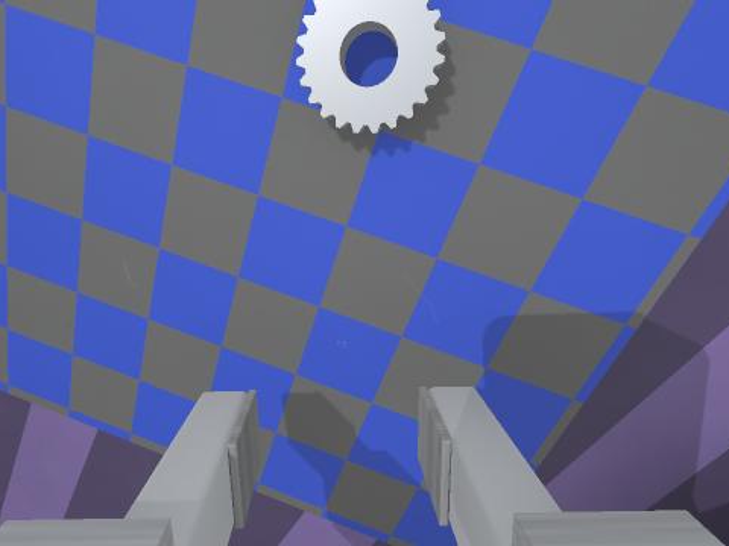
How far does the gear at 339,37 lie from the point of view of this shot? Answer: 8.1 centimeters.
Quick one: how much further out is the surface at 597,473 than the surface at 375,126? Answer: 3.9 centimeters.
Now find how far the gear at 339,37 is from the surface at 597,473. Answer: 13.8 centimeters.
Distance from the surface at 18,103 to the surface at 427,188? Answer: 11.1 centimeters.
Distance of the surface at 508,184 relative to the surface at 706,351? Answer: 6.8 centimeters.
